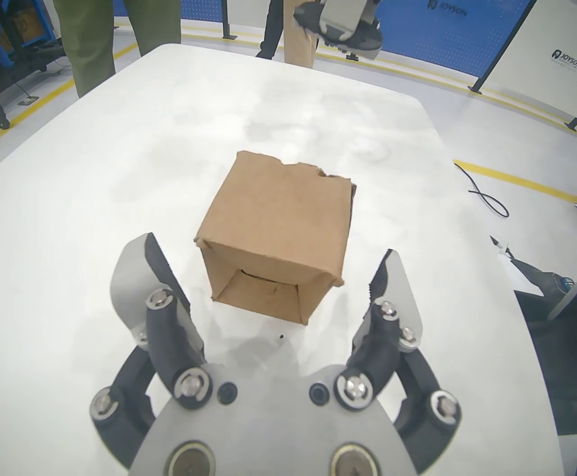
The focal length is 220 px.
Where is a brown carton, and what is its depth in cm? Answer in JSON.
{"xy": [271, 238], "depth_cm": 10.5}
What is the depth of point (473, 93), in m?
2.282
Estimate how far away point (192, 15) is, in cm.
221.1
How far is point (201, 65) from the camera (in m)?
0.410
